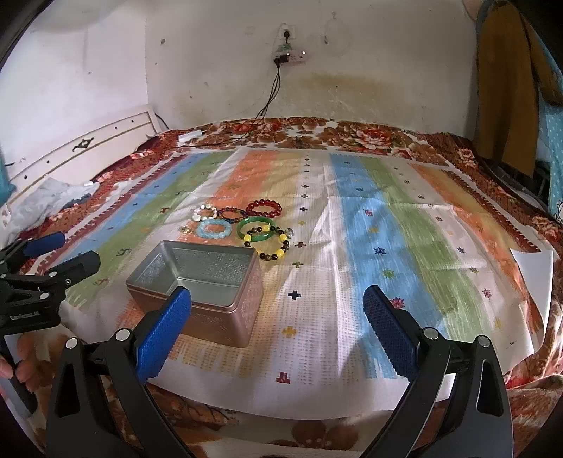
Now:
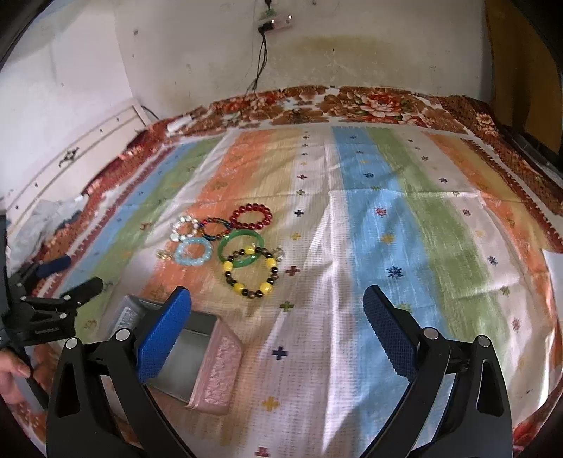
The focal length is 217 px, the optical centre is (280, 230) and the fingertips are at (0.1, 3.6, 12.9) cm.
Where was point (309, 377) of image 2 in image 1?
[320, 311]
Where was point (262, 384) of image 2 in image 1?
[281, 317]
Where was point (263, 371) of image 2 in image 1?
[281, 308]
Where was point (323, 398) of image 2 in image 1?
[333, 327]
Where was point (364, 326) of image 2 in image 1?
[359, 280]
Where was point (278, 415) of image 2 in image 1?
[296, 340]
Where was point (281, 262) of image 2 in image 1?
[291, 239]
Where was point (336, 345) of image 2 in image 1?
[339, 291]
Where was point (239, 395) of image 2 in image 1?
[260, 326]
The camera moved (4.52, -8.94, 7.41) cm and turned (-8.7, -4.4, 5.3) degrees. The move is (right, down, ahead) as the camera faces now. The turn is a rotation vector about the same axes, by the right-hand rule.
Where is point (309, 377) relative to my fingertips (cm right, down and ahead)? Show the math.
Match in image 1: (320, 311)
Lens distortion: too large to triangulate
Depth by eye ~ 17.4 cm
Right of the camera ~ 2.7 cm
Down from the camera ~ 14.2 cm
Offset = (right, down, depth) - fingertips = (2.7, 14.2, 17.4) - (0.1, 3.6, 12.9) = (2.6, 10.6, 4.5) cm
Between the fingers? no
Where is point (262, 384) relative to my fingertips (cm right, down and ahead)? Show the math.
Match in image 1: (281, 317)
Lens distortion: too large to triangulate
Depth by eye ~ 17.6 cm
Right of the camera ~ -1.8 cm
Down from the camera ~ 15.2 cm
Offset = (right, down, depth) - fingertips = (-1.8, 15.2, 17.6) - (0.1, 3.6, 12.9) = (-1.9, 11.6, 4.7) cm
Between the fingers? no
